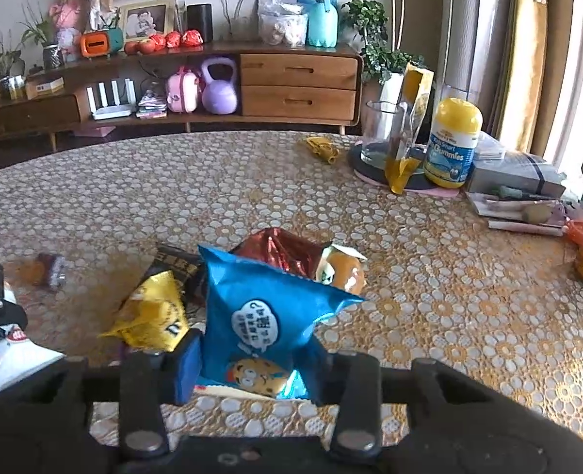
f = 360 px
Input: Tell me the distance from the viewpoint to the yellow packet located at (155, 315). Answer in mm. A rough figure will do. Format: JSON
Output: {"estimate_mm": 202}
Input: Give the range difference of the orange bun located at (344, 271) relative to the blue snack bag located at (259, 315). Answer in mm. A rough figure will do. Format: JSON
Output: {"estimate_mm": 126}
Input: Give me the range from the camera to pixel (400, 250). Answer in mm. A rough figure will do. Format: JSON
Output: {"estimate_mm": 337}
Input: What's the camera's distance to the black packet located at (177, 264) in mm? A rough figure will do. Format: JSON
Output: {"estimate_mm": 260}
Input: From the camera, how far is the shiny red packet located at (283, 249) in mm? A rough figure will do. Format: JSON
Output: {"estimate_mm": 241}
